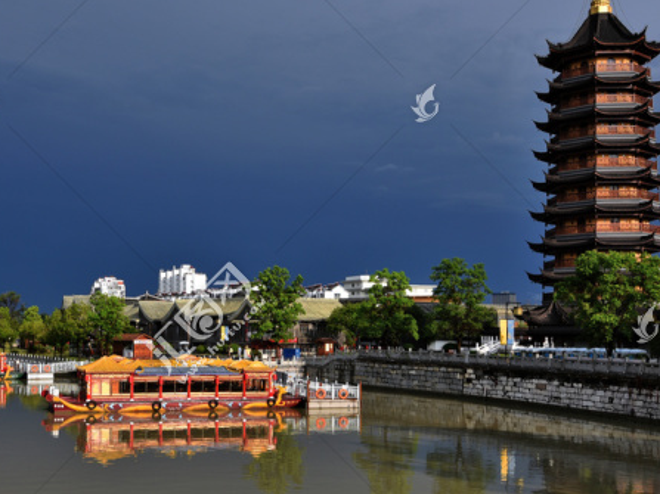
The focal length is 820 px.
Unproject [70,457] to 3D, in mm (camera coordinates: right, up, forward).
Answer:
(-9072, -7396, 27426)

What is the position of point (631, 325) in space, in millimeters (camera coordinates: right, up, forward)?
(16578, -4538, 48861)

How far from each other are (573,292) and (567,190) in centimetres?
1868

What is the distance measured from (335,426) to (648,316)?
20963mm

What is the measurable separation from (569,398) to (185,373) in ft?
66.1

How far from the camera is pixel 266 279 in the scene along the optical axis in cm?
6715

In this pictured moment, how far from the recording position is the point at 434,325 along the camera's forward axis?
6500 cm

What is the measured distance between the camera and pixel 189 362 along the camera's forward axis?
143 feet

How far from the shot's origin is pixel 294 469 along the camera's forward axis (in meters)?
27.1

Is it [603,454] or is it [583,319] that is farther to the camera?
[583,319]

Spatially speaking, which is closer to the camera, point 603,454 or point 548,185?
point 603,454

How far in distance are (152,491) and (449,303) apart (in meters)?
43.0

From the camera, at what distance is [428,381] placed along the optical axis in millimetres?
56985

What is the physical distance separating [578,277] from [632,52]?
1011 inches

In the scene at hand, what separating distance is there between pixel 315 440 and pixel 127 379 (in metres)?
10.8

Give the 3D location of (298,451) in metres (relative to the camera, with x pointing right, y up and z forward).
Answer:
(-1.18, -7.82, 30.95)

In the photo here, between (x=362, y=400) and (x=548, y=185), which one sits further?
(x=548, y=185)

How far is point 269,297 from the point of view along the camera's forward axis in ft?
222

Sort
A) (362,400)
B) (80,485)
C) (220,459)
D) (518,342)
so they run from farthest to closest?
(518,342)
(362,400)
(220,459)
(80,485)

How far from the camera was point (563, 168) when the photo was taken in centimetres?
6754

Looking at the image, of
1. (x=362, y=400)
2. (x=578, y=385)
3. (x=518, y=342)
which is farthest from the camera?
(x=518, y=342)

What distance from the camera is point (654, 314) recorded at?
5375 centimetres

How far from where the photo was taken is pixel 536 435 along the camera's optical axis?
122 ft
